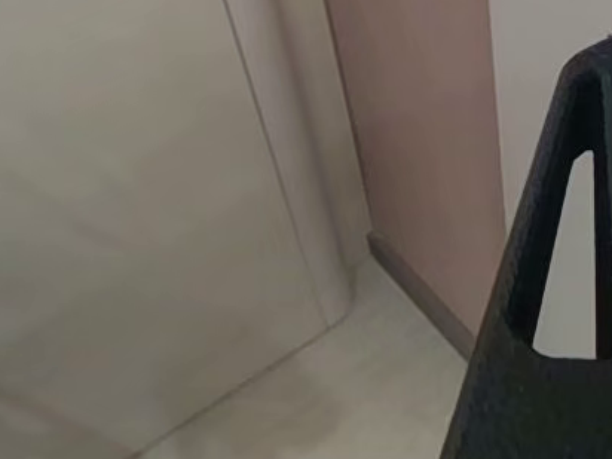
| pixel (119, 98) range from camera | 86.7 centimetres |
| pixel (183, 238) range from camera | 99.8 centimetres |
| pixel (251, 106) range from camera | 95.0 centimetres |
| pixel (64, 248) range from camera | 92.4 centimetres |
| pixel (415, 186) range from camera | 100.9 centimetres |
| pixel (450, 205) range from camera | 96.0 centimetres |
